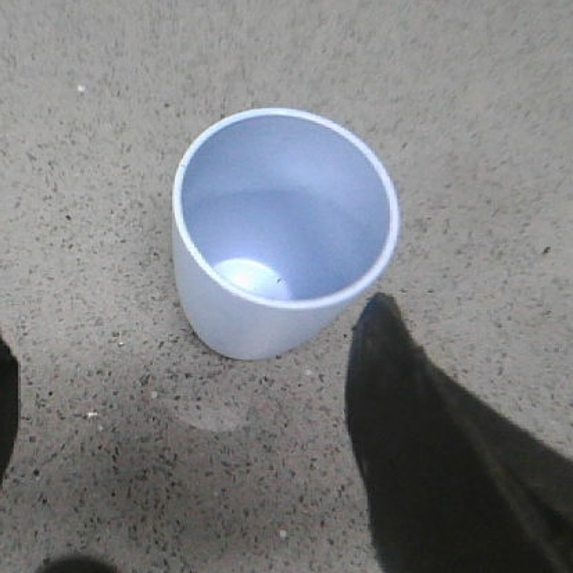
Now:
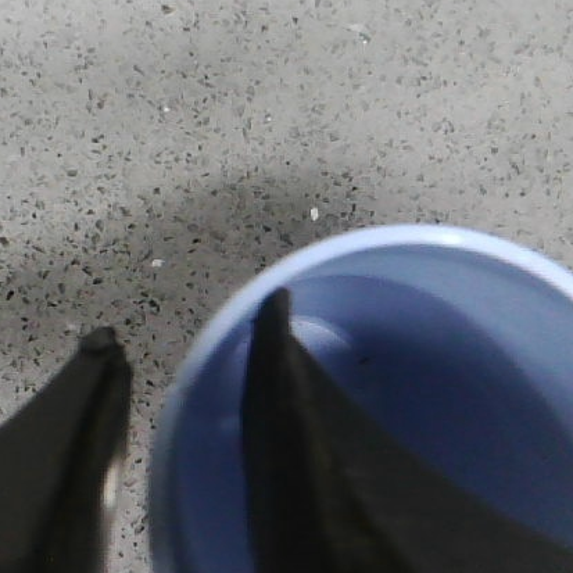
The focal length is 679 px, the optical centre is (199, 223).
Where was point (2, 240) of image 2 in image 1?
[67, 218]
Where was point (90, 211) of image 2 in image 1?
[120, 204]
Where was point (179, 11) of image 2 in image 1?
[174, 105]
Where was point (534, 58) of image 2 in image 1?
[379, 134]
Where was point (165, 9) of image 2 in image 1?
[166, 104]
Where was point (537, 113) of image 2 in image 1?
[383, 161]
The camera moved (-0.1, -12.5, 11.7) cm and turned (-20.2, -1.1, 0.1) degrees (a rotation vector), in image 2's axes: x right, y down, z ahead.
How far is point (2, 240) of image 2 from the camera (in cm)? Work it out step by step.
Match in image 1: (67, 218)
Lens distortion: small
Corrected for the turn = (67, 218) rotated by (20.2, 1.1, -0.1) degrees = (72, -32)
Shift in y = -32 - 240 = -272 px
Pixels from centre = -32 - 223 = -255 px
Depth = (focal length * move down - pixels from centre * move ahead) / shift = (679 * (-12.5) - (-255) * 11.7) / (-272) = (-8487.5 - (-2983.5)) / (-272) = -5504 / (-272) = 20.2 cm
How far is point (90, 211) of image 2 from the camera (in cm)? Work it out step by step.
Match in image 1: (120, 204)
Lens distortion: small
Corrected for the turn = (120, 204) rotated by (20.2, 1.1, -0.1) degrees = (128, -48)
Shift in y = -48 - 211 = -259 px
Pixels from centre = -48 - 223 = -271 px
Depth = (focal length * move down - pixels from centre * move ahead) / shift = (679 * (-12.5) - (-271) * 11.7) / (-259) = (-8487.5 - (-3170.7)) / (-259) = -5316.8 / (-259) = 20.5 cm
